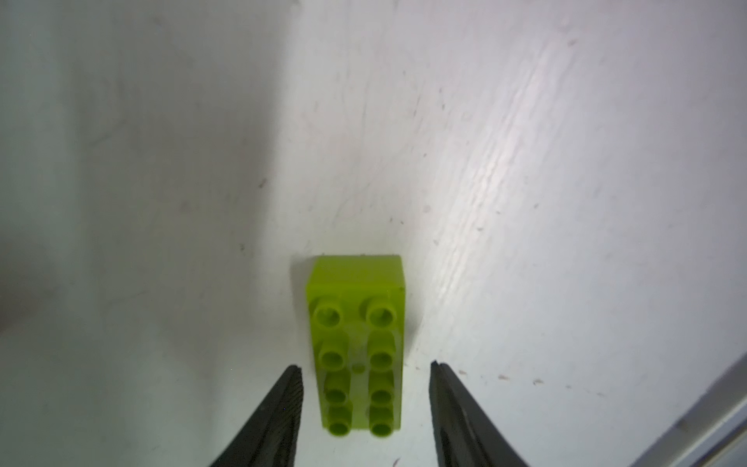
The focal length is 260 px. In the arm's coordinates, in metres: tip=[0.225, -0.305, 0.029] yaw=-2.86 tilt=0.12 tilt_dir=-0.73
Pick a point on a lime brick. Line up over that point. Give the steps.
Lime brick: pixel (357, 347)
Spot straight below the gripper: (369, 378)
Gap right in the picture ≈ -0.004 m
Gap up in the picture ≈ 0.015 m
Picture right, in the arm's axes = (cos(yaw), sin(yaw)) = (cos(-2.86), sin(-2.86)) = (-0.961, -0.278)
Picture up, in the arm's axes = (-sin(yaw), cos(yaw)) = (0.278, -0.961)
Move = gap right * picture right + gap up * picture up = -0.004 * (-0.961, -0.278) + 0.015 * (0.278, -0.961) = (0.008, -0.013) m
Target = tip + move = (0.225, -0.305) + (0.008, -0.013) = (0.233, -0.318) m
Length of the move = sqrt(0.008^2 + (-0.013)^2) = 0.015 m
Already lined up (within 0.02 m)? 0.015 < 0.02, so yes
